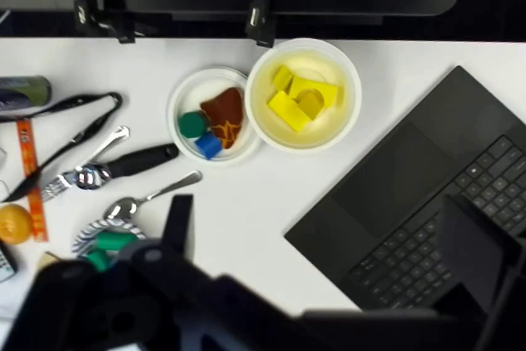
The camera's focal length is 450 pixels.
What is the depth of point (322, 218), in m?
0.679
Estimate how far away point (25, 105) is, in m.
0.681
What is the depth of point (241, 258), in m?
0.725
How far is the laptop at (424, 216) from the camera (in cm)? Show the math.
Actual size ≈ 34.4 cm
Opposite edges: (346, 294), (522, 121)
Apparent size = sqrt((522 - 346)^2 + (294 - 121)^2) = 247 px
Distance = focal length * actual size / apparent size = 450 * 34.4 / 247 = 62.7 cm
